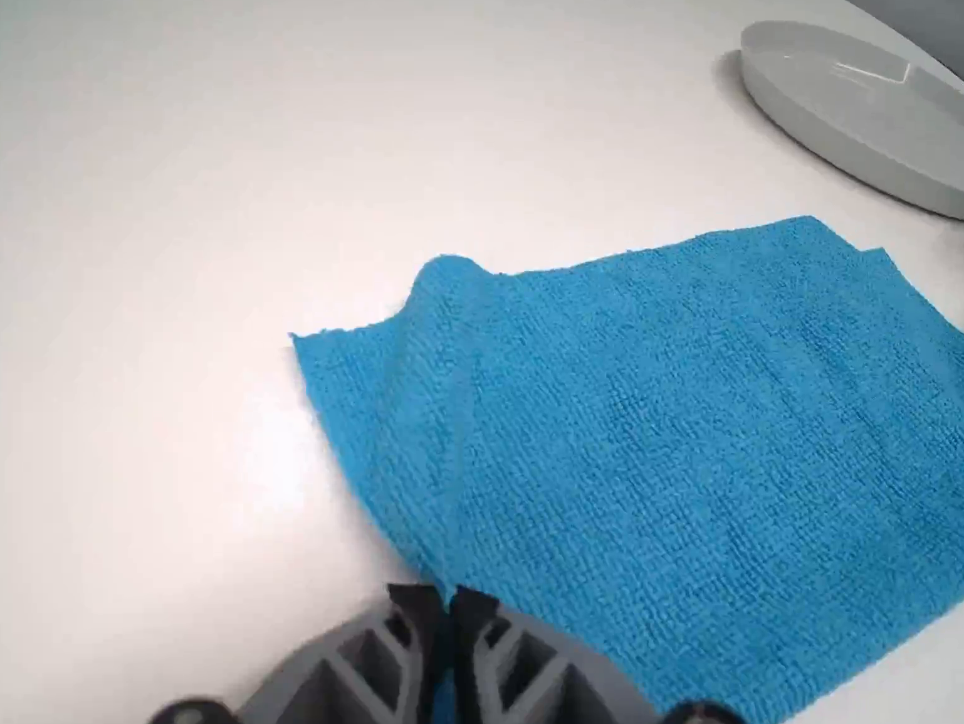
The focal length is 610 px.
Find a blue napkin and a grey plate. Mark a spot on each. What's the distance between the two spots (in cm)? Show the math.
Blue napkin: pixel (712, 457), depth ≈ 15.8 cm
Grey plate: pixel (863, 107), depth ≈ 31.9 cm
Offset across the image ≈ 26.5 cm
Depth offset = 31.9 - 15.8 = 16.1 cm
Distance = √(offset across the image² + depth offset²) = √(26.5² + 16.1²) = 31.0 cm
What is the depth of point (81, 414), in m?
0.150
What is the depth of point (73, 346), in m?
0.163
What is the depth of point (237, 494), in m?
0.142
